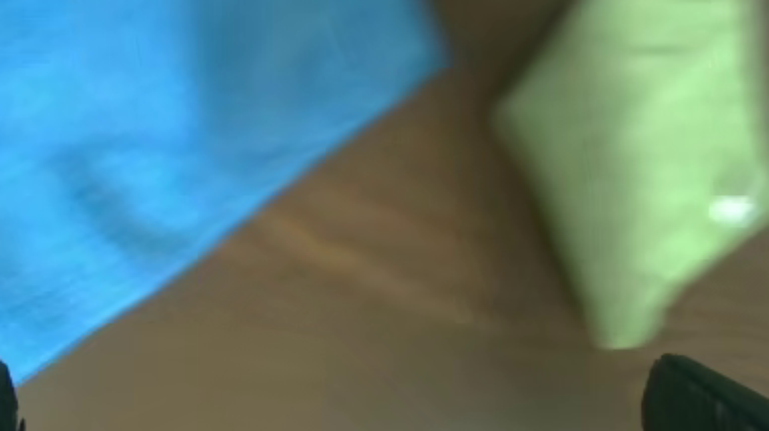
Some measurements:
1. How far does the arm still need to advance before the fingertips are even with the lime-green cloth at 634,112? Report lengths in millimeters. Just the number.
260
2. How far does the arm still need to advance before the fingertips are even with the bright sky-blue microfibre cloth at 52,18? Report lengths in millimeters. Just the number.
164
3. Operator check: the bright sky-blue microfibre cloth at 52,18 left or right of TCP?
left
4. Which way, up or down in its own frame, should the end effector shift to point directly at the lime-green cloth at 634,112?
down
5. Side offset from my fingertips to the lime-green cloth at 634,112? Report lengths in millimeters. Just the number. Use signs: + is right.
168
